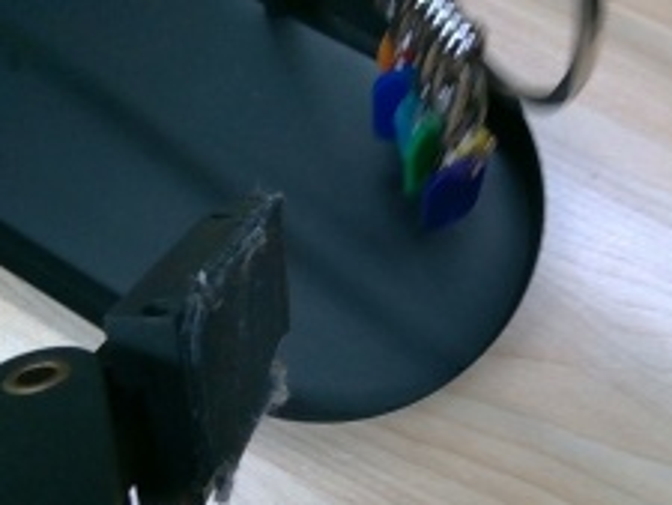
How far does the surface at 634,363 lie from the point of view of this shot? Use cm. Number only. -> 23.0
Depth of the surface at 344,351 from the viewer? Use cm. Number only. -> 24.4
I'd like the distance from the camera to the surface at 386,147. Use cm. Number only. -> 25.9
